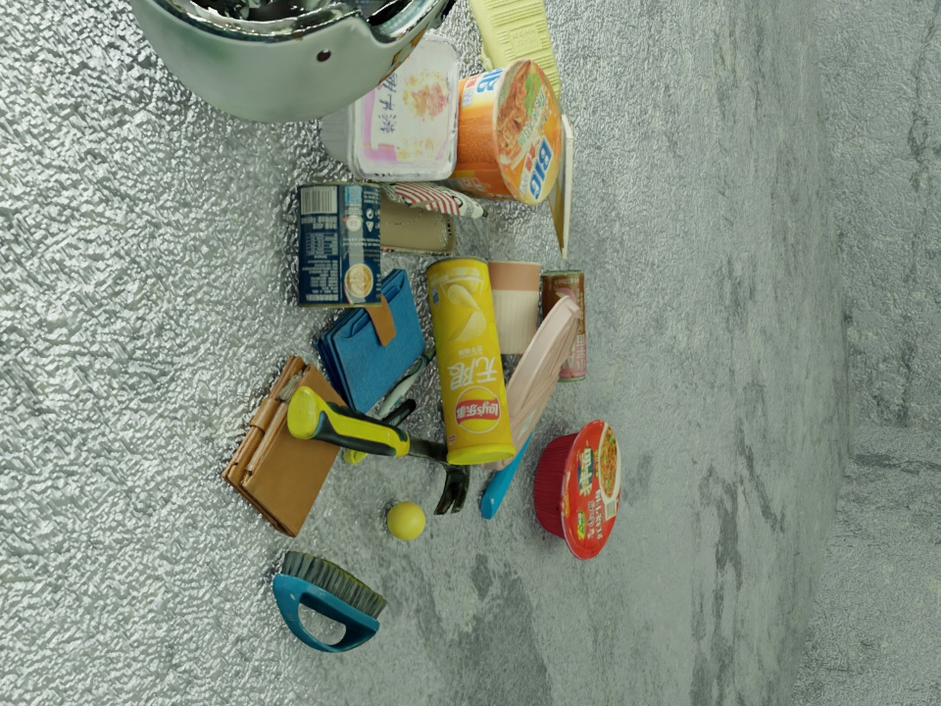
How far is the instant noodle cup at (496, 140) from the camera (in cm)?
97.2
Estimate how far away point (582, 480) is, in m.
1.22
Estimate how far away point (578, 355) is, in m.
1.18
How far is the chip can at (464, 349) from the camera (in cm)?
94.9
